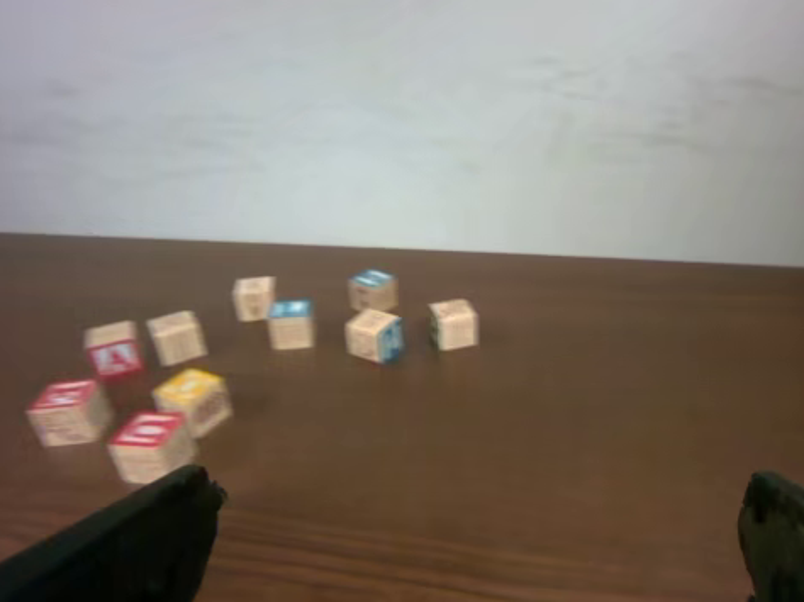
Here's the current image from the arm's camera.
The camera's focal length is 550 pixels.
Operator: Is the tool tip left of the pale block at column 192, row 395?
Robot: no
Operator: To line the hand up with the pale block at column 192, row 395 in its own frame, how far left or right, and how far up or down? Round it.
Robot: The in-plane displacement from the gripper axis to the pale block at column 192, row 395 amounts to 7 in left and 5 in down.
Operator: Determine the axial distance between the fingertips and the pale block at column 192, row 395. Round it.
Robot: Measured along the approach axis, the fingertips are short of the pale block at column 192, row 395 by 9 in.
